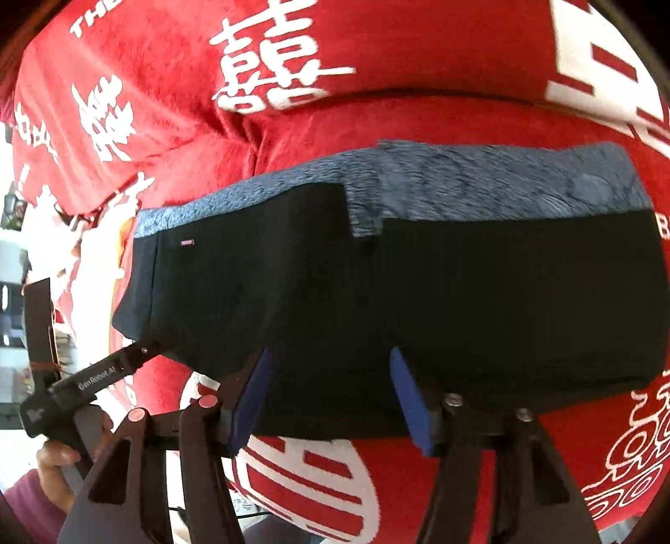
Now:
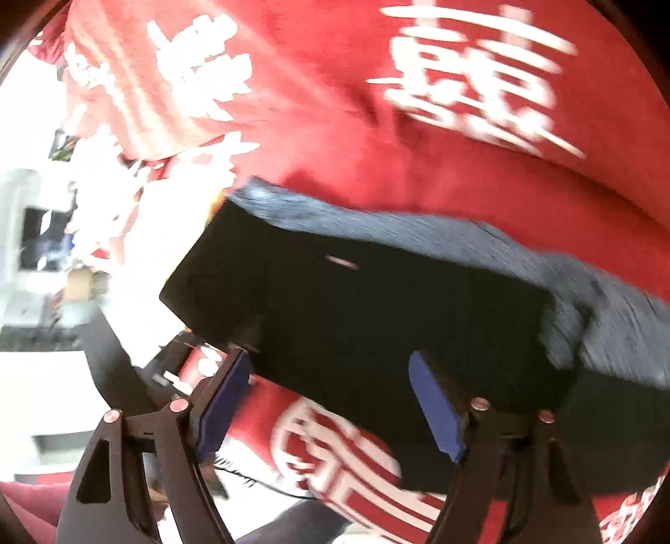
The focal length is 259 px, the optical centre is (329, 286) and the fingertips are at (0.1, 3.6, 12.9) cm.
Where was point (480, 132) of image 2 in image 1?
[280, 99]
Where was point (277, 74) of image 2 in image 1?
[151, 112]
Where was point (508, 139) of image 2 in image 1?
[299, 93]
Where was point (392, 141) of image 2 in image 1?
[236, 139]
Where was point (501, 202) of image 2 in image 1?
[312, 146]
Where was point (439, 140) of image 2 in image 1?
[267, 124]
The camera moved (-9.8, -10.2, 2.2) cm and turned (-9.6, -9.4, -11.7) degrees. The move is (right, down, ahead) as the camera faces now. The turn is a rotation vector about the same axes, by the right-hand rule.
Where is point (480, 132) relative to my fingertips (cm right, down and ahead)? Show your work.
In image 1: (280, 99)
Lens distortion: too large to triangulate
Estimated depth: about 15.7 cm
Right of the camera: about 12.4 cm
Down from the camera: about -12.7 cm
Offset = (right, down, depth) - fingertips = (12.4, -12.7, 15.7) - (0.1, 3.6, 12.9) = (12.3, -16.3, 2.8) cm
Between the fingers? no
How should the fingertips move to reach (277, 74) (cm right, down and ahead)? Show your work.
In image 1: (151, 112)
Lens distortion: too large to triangulate
Estimated depth: about 19.2 cm
Right of the camera: about -5.3 cm
Down from the camera: about -21.6 cm
Offset = (right, down, depth) - fingertips = (-5.3, -21.6, 19.2) - (0.1, 3.6, 12.9) = (-5.4, -25.2, 6.3) cm
Between the fingers? no
